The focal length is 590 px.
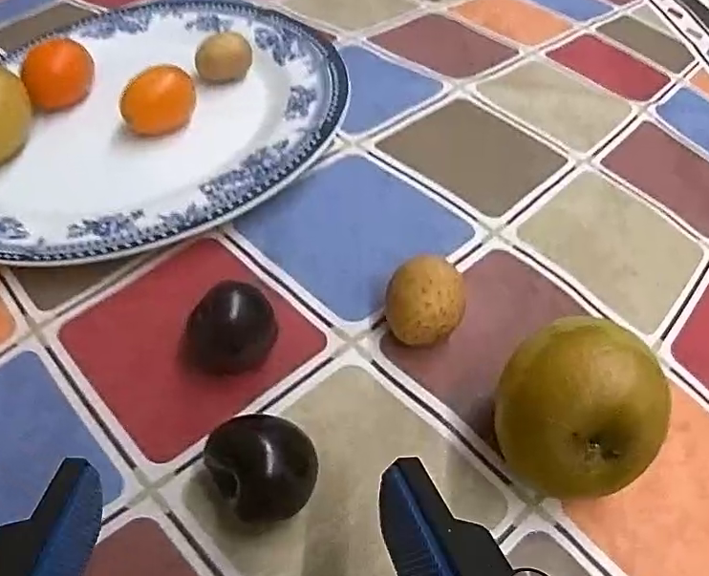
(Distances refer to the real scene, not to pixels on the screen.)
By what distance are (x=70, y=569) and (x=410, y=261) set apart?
5.14 inches

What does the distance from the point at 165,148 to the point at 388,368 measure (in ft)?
0.461

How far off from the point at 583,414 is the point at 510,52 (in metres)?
0.258

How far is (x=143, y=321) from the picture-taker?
0.617 ft

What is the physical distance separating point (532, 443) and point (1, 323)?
17.8cm

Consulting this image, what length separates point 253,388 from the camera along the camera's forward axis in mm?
175

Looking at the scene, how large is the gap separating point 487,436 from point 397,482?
0.067 m

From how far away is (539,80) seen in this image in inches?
11.94

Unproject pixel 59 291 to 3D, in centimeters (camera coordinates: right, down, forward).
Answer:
(-10.6, 0.1, 19.4)

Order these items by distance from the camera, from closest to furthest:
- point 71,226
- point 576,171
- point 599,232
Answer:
point 71,226 < point 599,232 < point 576,171

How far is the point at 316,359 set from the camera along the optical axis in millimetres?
182

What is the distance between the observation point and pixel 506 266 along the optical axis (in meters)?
0.212

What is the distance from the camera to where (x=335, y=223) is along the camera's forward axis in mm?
222

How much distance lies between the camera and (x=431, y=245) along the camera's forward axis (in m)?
0.216

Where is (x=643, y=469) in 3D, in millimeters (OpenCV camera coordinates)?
(77, 45, 135)

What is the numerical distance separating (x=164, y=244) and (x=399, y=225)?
0.285 feet

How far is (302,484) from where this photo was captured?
0.139 meters

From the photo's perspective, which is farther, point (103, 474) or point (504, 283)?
point (504, 283)

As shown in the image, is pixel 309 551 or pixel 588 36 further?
pixel 588 36

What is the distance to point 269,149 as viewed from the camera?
232 millimetres

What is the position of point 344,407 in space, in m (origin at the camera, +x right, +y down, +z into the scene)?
(-0.003, 0.035, 0.172)

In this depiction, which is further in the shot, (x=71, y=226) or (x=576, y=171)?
(x=576, y=171)

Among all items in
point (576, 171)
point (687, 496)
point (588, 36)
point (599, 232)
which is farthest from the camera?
point (588, 36)
